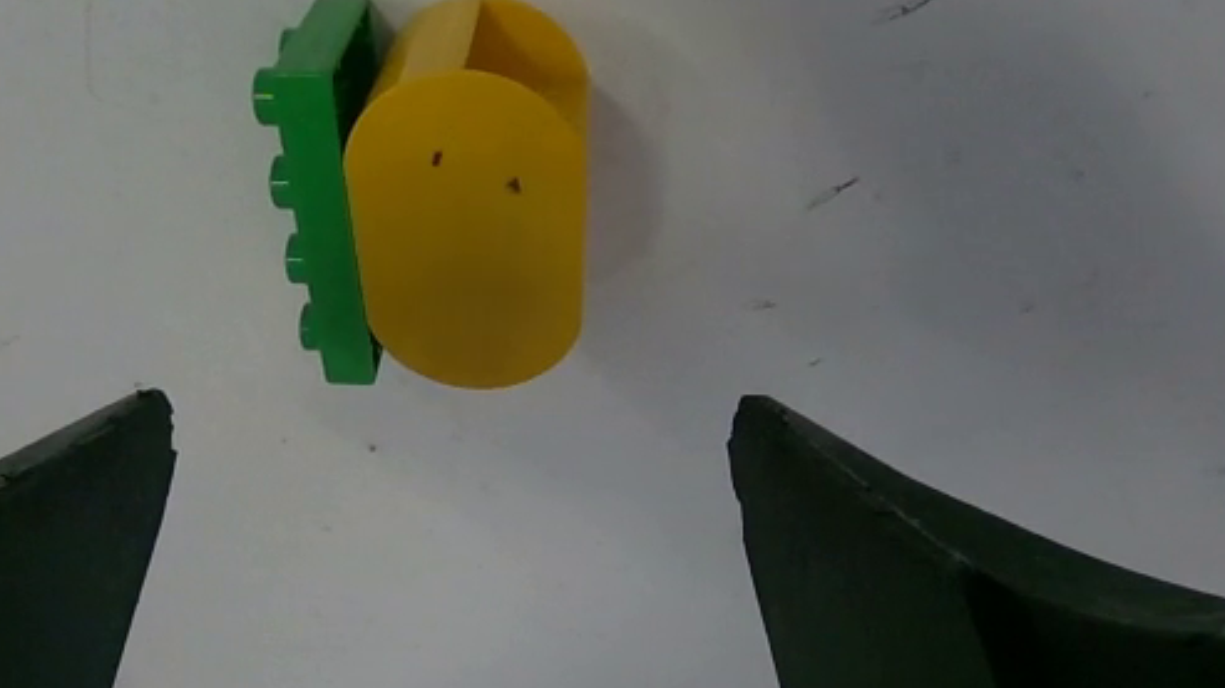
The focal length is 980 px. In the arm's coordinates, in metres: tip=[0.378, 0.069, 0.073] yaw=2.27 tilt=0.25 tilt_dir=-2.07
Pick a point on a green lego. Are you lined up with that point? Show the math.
Green lego: pixel (316, 85)
Where the gripper would land: (467, 306)
Error right in the picture ≈ -0.023 m
Error up in the picture ≈ 0.040 m
Picture right, in the arm's axes = (cos(yaw), sin(yaw)) = (cos(2.27), sin(2.27)) = (-0.644, 0.765)
Picture up, in the arm's axes = (-sin(yaw), cos(yaw)) = (-0.765, -0.644)
Move = error right × picture right + error up × picture up = -0.023 × (-0.644, 0.765) + 0.040 × (-0.765, -0.644) = (-0.016, -0.043) m
Goal = tip + move = (0.378, 0.069) + (-0.016, -0.043) = (0.362, 0.026) m
Length of the move = √((-0.016)² + (-0.043)²) = 0.046 m
Lined up (within 0.02 m)? 0.046 ≥ 0.02, so no
